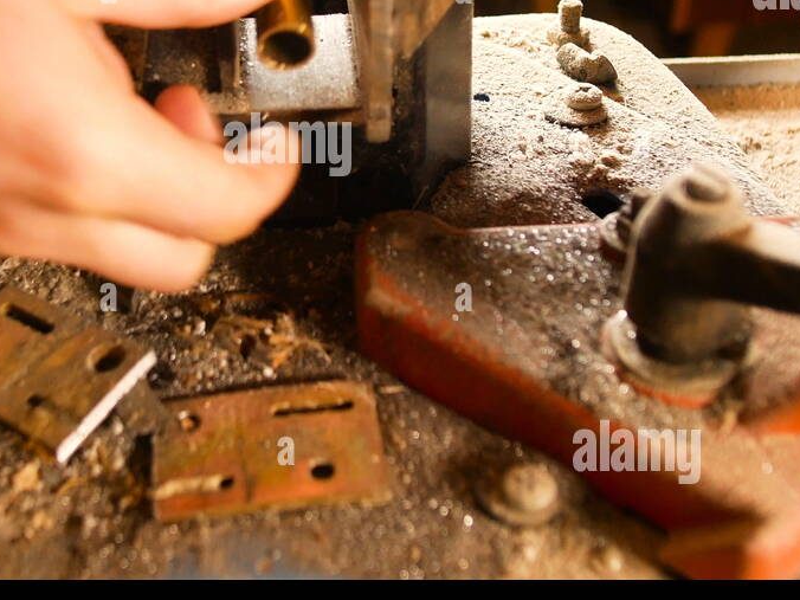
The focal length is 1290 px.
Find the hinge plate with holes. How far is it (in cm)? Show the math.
Position in the image: (271, 451)
Edge pixels: (154, 464), (381, 436)
Size in pixels = sqrt((381 - 154)^2 + (464 - 436)^2) = 229 px
Physical size ≈ 6.4 cm
Depth = focal length * physical size / size in pixels = 1290 * 6.4 / 229 = 36.1 cm
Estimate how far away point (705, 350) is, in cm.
34.2
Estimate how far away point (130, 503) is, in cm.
35.8
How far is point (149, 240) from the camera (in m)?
0.336
